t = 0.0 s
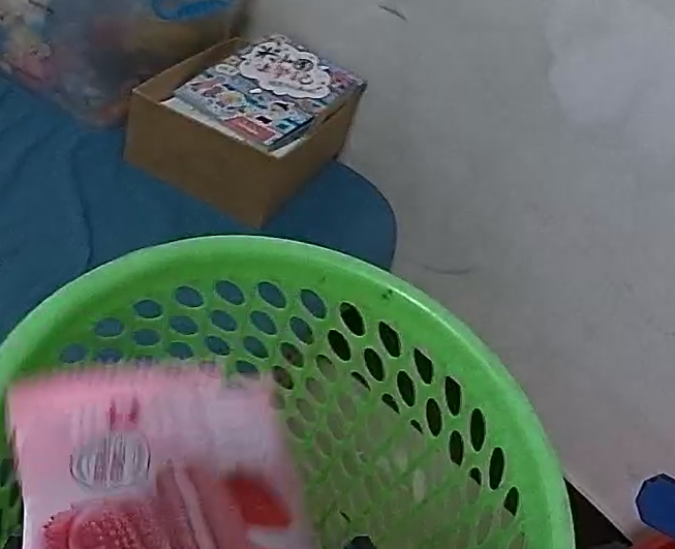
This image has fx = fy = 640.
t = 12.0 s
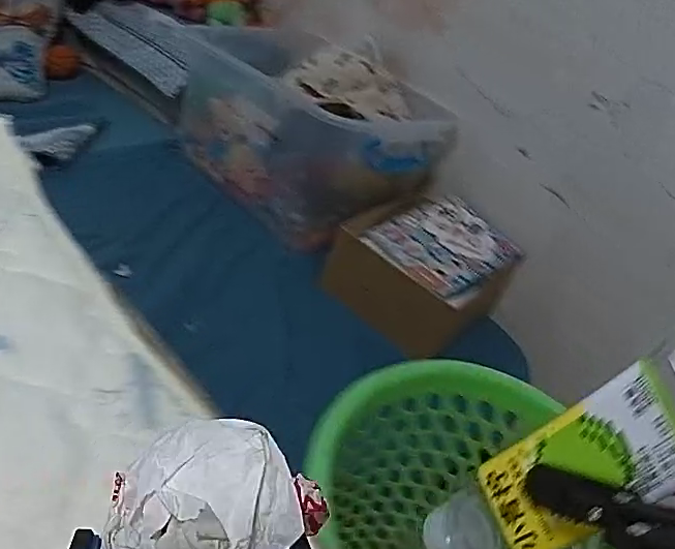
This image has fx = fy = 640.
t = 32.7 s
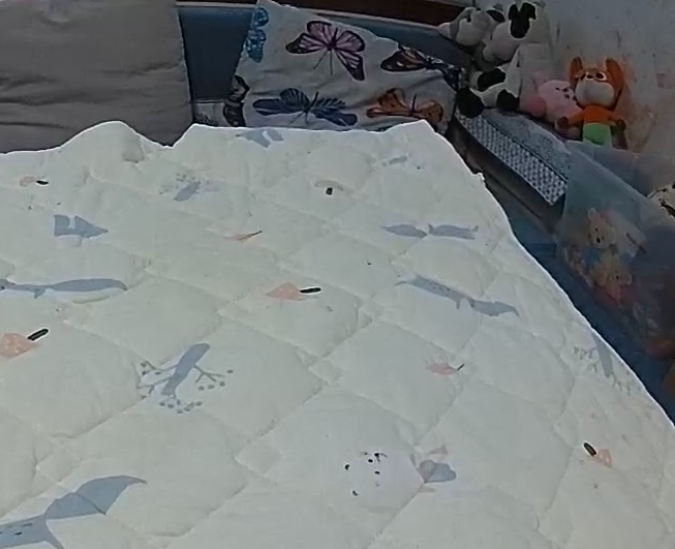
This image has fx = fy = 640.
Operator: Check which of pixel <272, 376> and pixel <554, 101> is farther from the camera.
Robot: pixel <554, 101>
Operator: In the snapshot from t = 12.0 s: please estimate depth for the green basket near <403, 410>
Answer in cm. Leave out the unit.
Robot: 44.0
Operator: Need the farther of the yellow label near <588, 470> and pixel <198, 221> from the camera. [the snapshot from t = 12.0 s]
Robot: pixel <198, 221>
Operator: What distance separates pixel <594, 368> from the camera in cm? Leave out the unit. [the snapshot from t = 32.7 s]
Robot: 41.1
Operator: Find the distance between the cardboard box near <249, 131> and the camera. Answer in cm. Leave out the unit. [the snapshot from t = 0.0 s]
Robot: 78.0
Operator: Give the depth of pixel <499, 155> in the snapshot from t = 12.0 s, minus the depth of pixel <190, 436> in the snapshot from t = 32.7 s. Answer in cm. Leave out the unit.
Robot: 74.4
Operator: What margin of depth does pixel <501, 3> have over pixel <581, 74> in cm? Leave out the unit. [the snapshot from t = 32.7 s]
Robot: 30.6
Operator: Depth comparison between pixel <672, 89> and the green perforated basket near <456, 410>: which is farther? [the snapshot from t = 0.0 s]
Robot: pixel <672, 89>
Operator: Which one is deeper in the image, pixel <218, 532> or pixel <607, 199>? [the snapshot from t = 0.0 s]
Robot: pixel <607, 199>
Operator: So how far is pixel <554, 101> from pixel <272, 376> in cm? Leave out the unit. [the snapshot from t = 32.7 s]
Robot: 144.4
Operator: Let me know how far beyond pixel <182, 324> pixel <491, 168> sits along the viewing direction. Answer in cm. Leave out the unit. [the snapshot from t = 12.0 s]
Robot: 25.8
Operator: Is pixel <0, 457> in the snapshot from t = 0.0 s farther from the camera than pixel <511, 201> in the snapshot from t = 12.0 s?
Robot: no
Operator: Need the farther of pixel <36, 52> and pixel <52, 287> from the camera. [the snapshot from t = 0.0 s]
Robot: pixel <36, 52>
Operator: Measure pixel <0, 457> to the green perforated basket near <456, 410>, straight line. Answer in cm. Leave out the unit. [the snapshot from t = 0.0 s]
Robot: 23.2
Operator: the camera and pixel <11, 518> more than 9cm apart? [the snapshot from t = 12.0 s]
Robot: yes
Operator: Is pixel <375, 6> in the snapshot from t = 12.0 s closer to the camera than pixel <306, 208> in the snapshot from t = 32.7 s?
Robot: no
